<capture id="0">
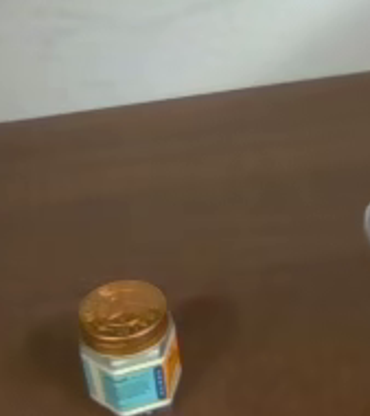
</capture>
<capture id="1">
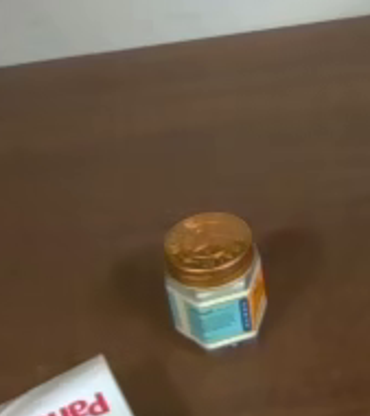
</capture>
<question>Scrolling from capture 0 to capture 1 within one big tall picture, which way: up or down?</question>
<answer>down</answer>
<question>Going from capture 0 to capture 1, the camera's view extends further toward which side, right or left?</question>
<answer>left</answer>
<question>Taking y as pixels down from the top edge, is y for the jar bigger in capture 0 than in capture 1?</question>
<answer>yes</answer>
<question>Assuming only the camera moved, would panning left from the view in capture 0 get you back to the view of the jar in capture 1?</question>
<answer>yes</answer>
